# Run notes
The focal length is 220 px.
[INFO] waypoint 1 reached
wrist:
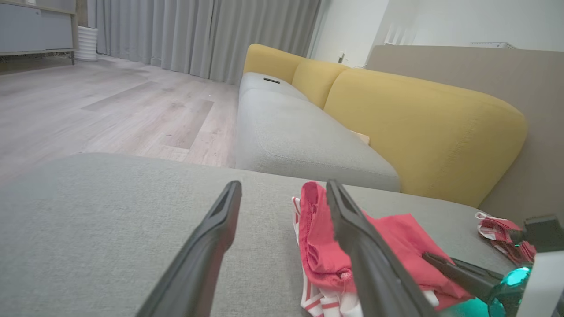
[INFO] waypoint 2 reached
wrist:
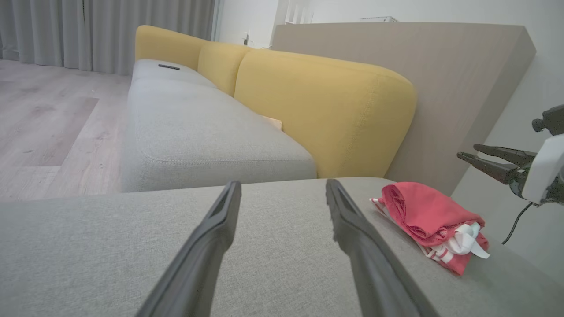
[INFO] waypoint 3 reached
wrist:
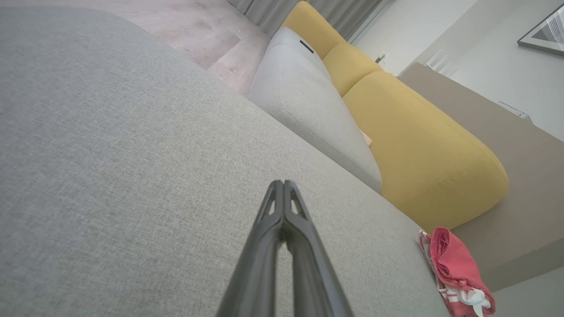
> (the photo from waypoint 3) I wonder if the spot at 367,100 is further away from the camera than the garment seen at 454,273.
Yes
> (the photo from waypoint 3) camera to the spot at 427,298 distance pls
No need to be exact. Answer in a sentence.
I'd say 0.35 meters.
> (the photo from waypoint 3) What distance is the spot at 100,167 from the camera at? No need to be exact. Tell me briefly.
About 0.16 meters.
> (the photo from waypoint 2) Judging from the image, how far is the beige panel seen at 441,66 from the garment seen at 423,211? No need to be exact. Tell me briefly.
Somewhere around 0.66 meters.
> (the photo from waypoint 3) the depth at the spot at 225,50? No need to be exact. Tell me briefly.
Somewhere near 1.59 meters.
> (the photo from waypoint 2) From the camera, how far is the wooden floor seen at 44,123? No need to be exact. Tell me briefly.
Depth: 1.15 meters.
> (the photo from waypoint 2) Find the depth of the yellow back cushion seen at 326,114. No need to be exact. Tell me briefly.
0.79 meters or so.
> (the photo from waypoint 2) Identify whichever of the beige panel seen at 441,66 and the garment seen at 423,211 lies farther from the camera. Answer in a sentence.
That's the beige panel.
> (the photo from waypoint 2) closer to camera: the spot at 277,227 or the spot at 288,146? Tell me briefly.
Should be the spot at 277,227.
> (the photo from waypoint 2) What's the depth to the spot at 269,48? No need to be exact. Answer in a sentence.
The camera is 1.73 meters from the spot at 269,48.
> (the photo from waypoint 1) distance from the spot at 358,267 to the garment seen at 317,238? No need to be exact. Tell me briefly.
Somewhere around 0.15 meters.
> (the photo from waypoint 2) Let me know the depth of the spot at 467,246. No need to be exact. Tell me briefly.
Roughly 0.29 meters from the viewpoint.
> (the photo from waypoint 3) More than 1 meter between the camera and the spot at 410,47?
Yes
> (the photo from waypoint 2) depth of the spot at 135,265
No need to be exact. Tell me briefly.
Estimated at 0.20 meters.
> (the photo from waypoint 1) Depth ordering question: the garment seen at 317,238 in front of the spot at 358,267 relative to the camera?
No
